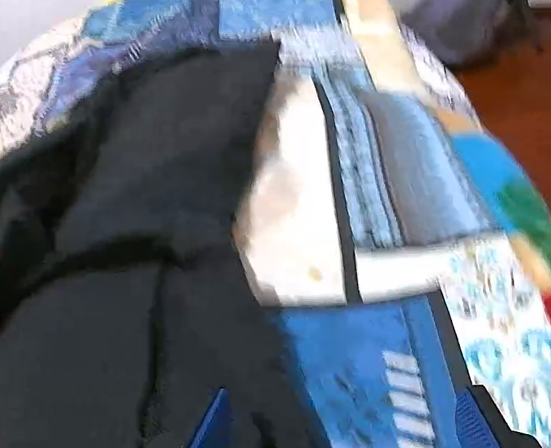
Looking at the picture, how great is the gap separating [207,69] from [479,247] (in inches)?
9.89

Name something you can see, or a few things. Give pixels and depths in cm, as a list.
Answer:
- quilt (409, 259): 20.0 cm
- garment (88, 301): 20.2 cm

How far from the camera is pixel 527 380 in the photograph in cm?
13.4

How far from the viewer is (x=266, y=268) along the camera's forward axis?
0.698ft

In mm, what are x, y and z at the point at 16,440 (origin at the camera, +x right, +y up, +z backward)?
(-121, -89, -149)

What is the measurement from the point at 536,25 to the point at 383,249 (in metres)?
1.510

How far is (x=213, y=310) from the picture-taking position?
7.03 inches

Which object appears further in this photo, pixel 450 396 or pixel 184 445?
pixel 450 396

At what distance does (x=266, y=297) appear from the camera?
0.653 ft

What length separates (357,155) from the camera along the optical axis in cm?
27.5

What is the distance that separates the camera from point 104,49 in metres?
0.652

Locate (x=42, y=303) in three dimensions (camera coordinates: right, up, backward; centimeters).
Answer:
(-13.0, -3.8, -21.0)

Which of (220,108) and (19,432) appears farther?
(220,108)

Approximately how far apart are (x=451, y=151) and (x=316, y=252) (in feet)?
0.423

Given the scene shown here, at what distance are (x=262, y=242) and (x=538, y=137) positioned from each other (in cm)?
106.4

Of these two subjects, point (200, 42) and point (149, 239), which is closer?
point (149, 239)

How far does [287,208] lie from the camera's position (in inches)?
9.67

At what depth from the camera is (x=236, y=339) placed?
0.165 m
